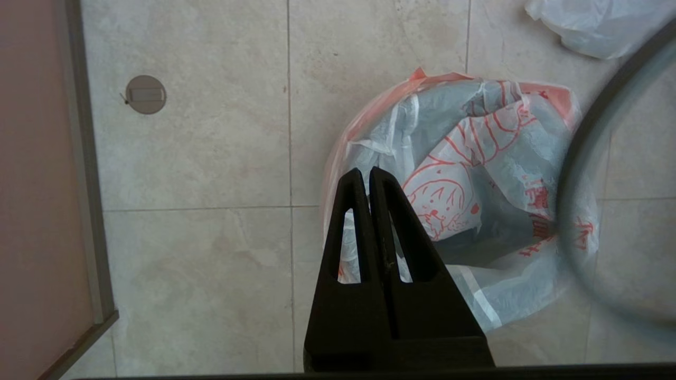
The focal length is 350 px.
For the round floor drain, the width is 0.059 m.
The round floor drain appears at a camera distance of 0.543 m.
